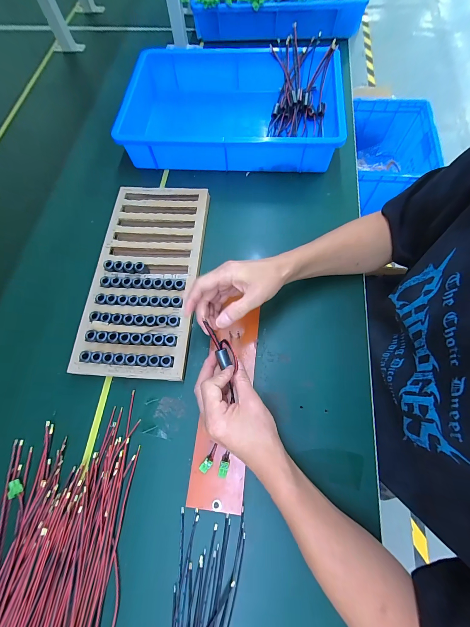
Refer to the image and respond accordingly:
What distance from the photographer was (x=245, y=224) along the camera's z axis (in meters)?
0.57

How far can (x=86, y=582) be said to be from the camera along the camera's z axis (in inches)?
12.41

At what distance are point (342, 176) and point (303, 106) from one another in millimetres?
189

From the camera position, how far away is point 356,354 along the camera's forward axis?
42.1 cm

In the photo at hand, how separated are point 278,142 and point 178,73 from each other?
31.7 cm

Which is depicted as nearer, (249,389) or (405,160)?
(249,389)

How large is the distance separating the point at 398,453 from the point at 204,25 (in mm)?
941

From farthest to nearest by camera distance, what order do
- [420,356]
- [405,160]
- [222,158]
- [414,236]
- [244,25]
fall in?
[405,160] > [244,25] > [222,158] > [414,236] > [420,356]

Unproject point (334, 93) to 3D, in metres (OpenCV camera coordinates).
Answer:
(0.208, -0.457, 0.554)

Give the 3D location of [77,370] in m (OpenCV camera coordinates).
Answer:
(-0.234, 0.085, 0.394)

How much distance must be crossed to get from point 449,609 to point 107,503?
0.37 meters

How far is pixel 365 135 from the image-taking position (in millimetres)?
1070

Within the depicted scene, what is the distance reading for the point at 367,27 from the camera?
5.248ft

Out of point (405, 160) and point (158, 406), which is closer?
point (158, 406)

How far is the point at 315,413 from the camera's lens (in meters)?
0.38

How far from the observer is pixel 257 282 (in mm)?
345

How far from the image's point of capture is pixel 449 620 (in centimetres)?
22.3

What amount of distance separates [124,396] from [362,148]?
1287 millimetres

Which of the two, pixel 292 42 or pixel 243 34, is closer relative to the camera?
pixel 292 42

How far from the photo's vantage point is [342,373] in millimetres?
410

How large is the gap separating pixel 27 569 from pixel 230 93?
0.89 meters

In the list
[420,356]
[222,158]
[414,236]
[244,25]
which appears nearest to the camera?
[420,356]

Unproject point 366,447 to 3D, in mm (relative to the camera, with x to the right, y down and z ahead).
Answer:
(179, 182, 362)
